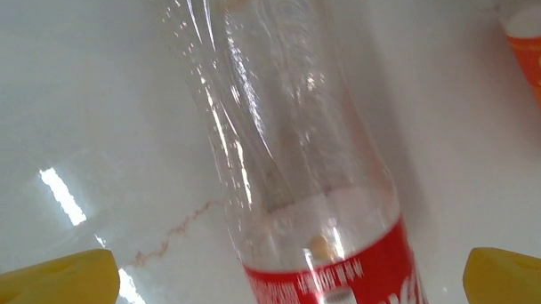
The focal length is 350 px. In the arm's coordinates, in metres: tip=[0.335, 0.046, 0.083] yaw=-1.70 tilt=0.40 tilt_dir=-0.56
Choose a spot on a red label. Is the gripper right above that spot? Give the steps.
Red label: pixel (362, 301)
Spot straight below the gripper: (285, 252)
Offset right in the image ≈ 0.021 m
Offset up in the image ≈ -0.014 m
Image right, in the arm's axes = (cos(yaw), sin(yaw)) = (cos(-1.70), sin(-1.70)) = (-0.129, -0.992)
Image up, in the arm's axes = (-sin(yaw), cos(yaw)) = (0.992, -0.129)
Move = offset right × image right + offset up × image up = 0.021 × (-0.129, -0.992) + (-0.014) × (0.992, -0.129) = (-0.017, -0.019) m
Goal = tip + move = (0.335, 0.046) + (-0.017, -0.019) = (0.318, 0.027) m
Distance to move = √((-0.017)² + (-0.019)²) = 0.025 m
Lined up (within 0.02 m)? 0.025 ≥ 0.02, so no
